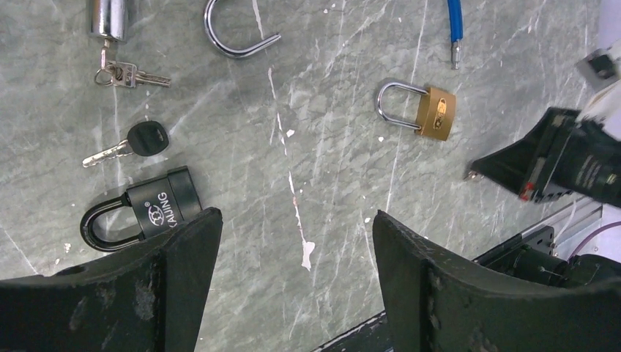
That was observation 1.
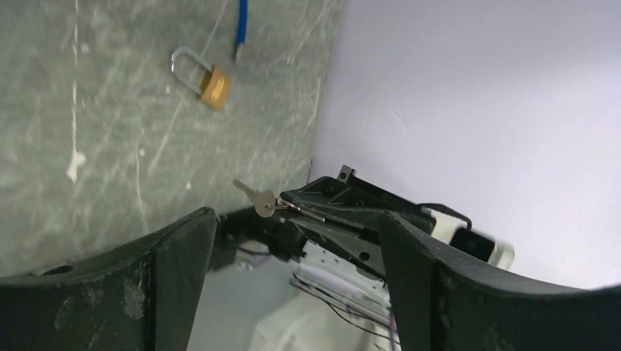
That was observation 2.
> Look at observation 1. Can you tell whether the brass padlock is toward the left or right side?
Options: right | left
right
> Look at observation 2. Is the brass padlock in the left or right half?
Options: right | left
left
